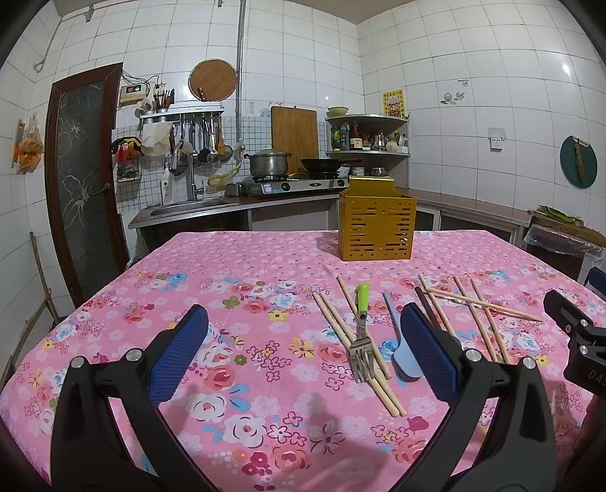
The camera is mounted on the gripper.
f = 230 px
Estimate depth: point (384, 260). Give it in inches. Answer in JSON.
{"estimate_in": 18.0}
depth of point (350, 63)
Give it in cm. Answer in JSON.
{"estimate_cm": 191.1}
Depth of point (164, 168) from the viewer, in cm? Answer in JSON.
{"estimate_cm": 134.2}
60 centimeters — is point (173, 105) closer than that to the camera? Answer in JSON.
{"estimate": false}
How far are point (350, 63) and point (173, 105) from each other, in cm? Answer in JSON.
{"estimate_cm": 181.5}
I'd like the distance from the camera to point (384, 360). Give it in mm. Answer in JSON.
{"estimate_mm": 208}
